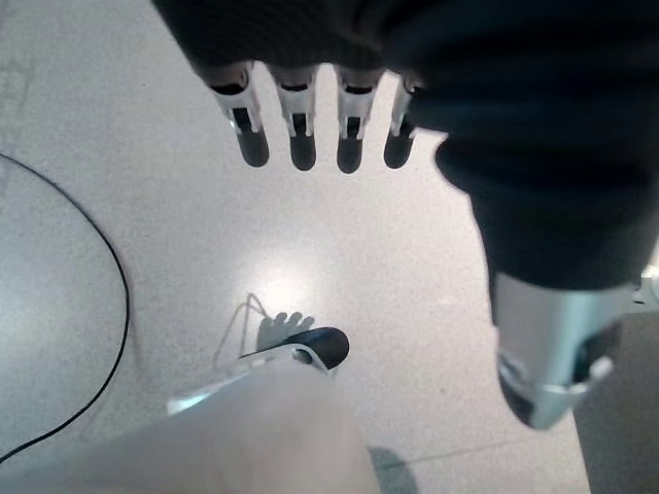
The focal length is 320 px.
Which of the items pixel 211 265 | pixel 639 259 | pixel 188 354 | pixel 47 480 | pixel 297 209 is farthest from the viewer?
pixel 297 209

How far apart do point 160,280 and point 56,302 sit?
0.152 metres

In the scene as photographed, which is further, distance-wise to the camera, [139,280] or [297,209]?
[297,209]

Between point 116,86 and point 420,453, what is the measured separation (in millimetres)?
875

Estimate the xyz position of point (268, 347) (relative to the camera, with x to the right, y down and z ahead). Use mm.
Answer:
(-115, 137, 538)

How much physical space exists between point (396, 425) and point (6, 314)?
2.102ft

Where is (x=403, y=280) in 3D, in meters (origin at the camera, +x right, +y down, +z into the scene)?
(0.129, 0.028, 0.617)

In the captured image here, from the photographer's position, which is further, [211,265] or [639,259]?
[211,265]

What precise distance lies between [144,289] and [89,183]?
0.220m

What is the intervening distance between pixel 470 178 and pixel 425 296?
1.880 feet

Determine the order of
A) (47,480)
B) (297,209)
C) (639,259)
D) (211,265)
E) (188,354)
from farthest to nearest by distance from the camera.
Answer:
1. (297,209)
2. (211,265)
3. (188,354)
4. (47,480)
5. (639,259)

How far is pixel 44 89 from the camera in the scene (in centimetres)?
59.1

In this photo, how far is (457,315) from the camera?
24.43 inches

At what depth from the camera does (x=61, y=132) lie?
575 millimetres

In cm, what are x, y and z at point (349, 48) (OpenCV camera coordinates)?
(0.3, -5.2, 7.7)

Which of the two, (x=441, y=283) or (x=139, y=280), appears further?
(x=441, y=283)

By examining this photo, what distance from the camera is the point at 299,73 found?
0.125 m

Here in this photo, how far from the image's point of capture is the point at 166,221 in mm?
565

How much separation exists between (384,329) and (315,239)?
21.3 centimetres

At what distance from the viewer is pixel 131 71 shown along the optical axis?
24.94 inches

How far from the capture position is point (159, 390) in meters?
0.492

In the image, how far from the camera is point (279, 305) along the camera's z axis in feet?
1.841

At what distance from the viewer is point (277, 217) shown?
607mm
